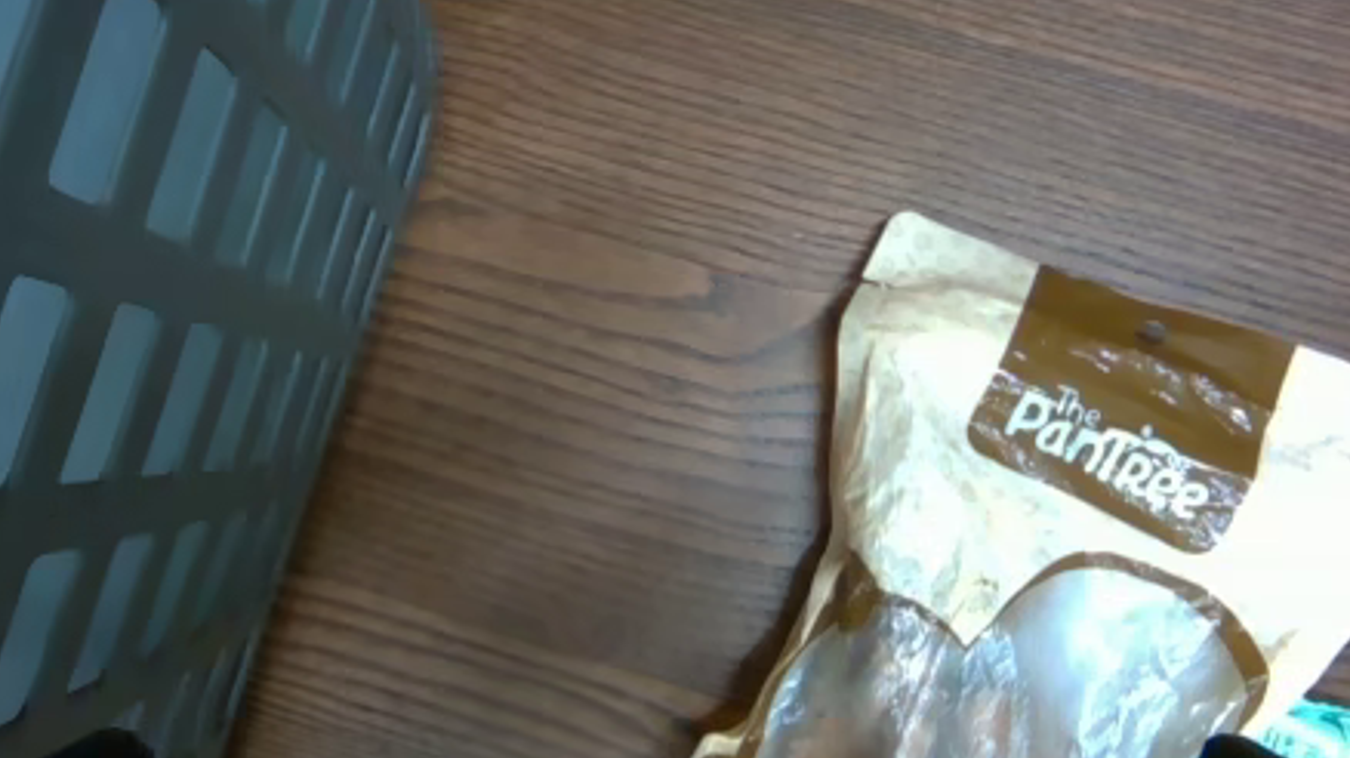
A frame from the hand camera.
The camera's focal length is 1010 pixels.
which way would the label have to go, left or right, to be in the middle of the frame horizontally? -> left
With the gripper camera view in mind, would the label be narrower than 20 cm? -> yes
i want the snack pouch at 1138,485 where the label at 1129,399 is. how far left/right, up/down and forward/back in camera terms? (Unit: cm) -> left by 0.1 cm; up by 2.3 cm; forward by 0.3 cm
